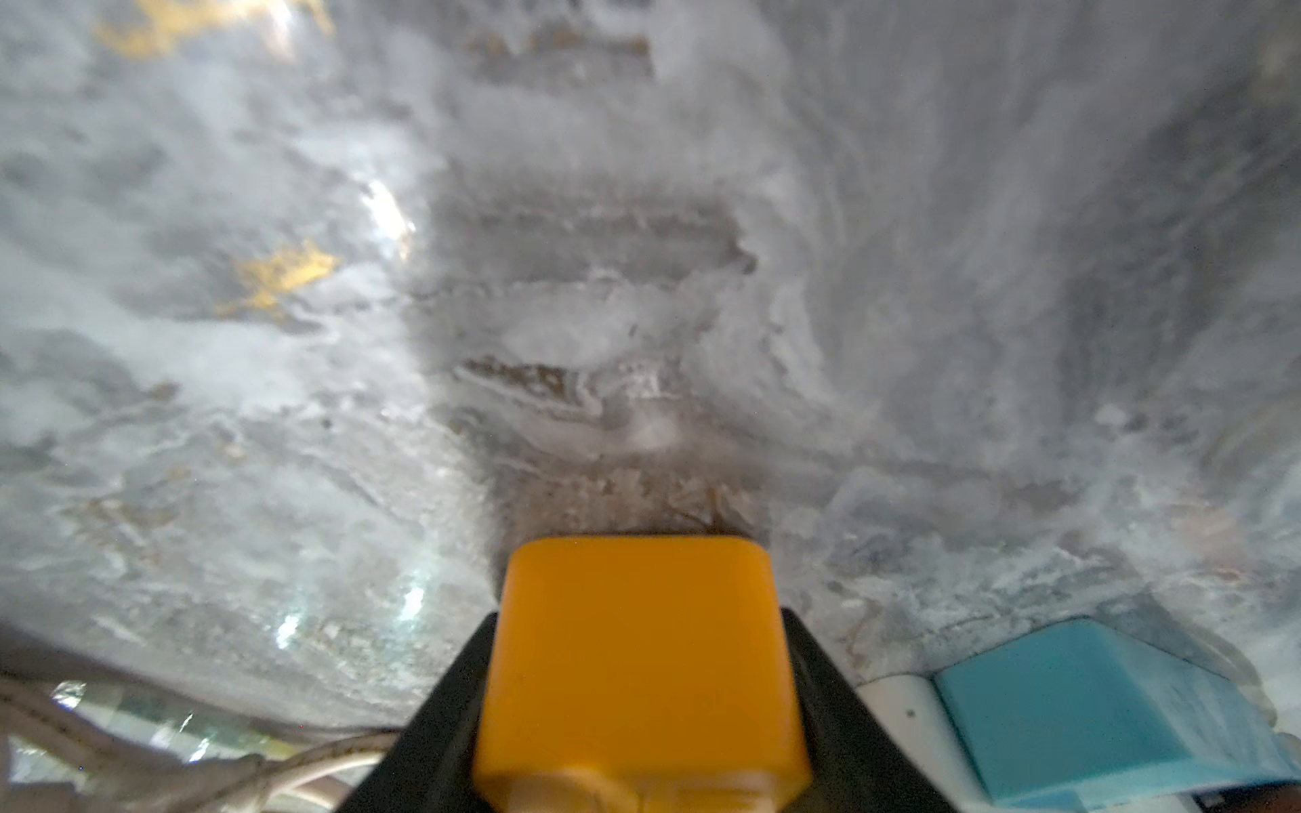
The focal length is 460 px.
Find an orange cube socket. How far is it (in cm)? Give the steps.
Pixel: (644, 704)
Edges: (488, 674), (792, 674)
Size in pixels = 792 − 488 = 304 px
True size ≈ 4.6 cm
Depth = focal length × true size / size in pixels = 460 × 4.6 / 304 = 7.0 cm
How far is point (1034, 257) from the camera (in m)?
0.054
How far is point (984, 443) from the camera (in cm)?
7.5
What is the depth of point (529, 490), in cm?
7.3
